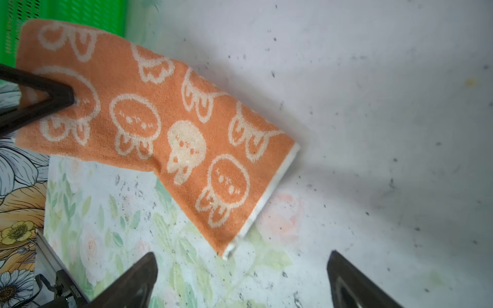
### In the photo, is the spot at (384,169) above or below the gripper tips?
above

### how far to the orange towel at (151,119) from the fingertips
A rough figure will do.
0.15 metres

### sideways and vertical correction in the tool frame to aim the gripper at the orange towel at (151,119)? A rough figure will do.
0.09 metres left and 0.05 metres up

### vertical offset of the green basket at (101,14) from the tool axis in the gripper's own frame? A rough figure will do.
0.16 metres up

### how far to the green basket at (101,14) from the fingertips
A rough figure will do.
0.36 metres

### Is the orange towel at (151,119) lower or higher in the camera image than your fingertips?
higher

